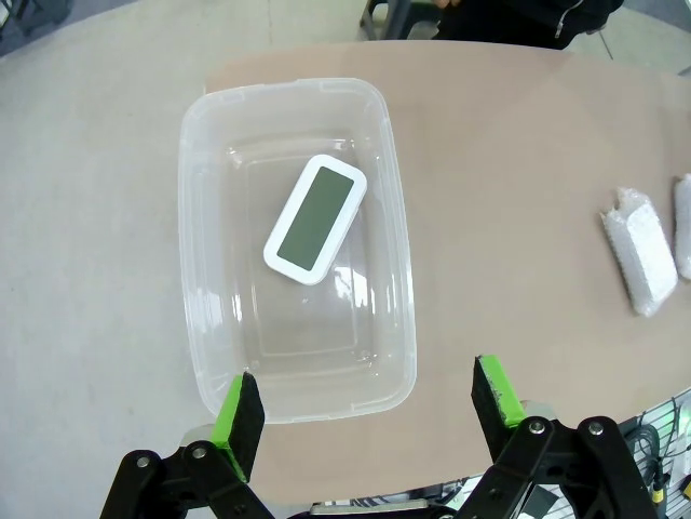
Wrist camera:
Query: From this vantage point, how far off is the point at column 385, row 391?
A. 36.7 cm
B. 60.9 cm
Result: A
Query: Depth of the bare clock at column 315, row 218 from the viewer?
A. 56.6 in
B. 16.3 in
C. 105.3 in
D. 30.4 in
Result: B
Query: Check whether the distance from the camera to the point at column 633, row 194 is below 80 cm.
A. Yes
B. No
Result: A
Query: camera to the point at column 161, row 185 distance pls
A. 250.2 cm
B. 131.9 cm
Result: B
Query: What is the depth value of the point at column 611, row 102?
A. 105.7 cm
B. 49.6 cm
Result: B
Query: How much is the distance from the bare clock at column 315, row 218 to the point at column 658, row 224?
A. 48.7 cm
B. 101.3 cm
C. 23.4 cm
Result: A
